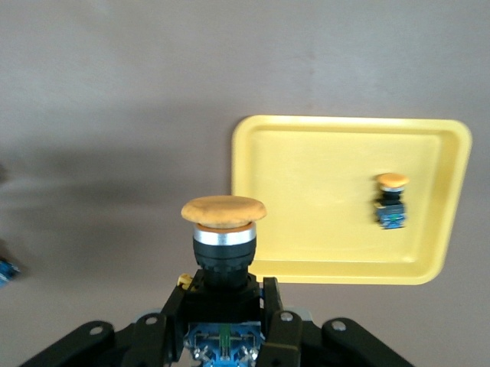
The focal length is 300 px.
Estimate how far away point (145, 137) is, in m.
0.440
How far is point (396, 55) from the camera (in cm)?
40.4
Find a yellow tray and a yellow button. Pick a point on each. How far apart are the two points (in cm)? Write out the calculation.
Yellow tray: pixel (311, 168), depth ~ 45.1 cm
Yellow button: pixel (223, 210), depth ~ 13.8 cm
Gap across the image ~ 11.6 cm
Depth gap = 45.1 - 13.8 = 31.3 cm
Distance = sqrt(gap across the image**2 + depth gap**2) = sqrt(11.6**2 + 31.3**2) = 33.4 cm
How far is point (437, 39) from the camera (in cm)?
39.7
